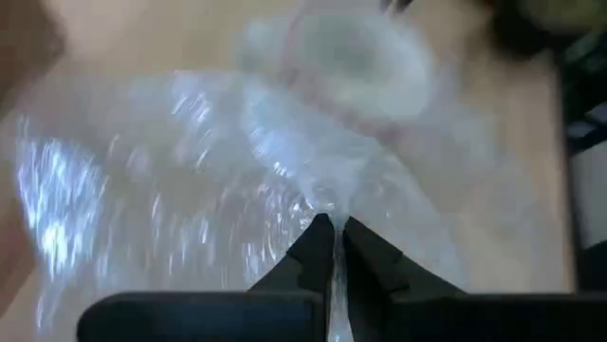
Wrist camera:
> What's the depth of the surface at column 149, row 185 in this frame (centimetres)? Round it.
Depth: 21cm.
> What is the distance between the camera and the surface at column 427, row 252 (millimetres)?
245mm or so.
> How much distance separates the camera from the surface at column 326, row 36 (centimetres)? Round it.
About 31cm from the camera.
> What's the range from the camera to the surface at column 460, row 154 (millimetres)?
About 295mm.
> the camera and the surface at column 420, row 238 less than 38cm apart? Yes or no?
Yes.
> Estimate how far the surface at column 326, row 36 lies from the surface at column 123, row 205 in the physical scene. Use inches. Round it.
About 9in.
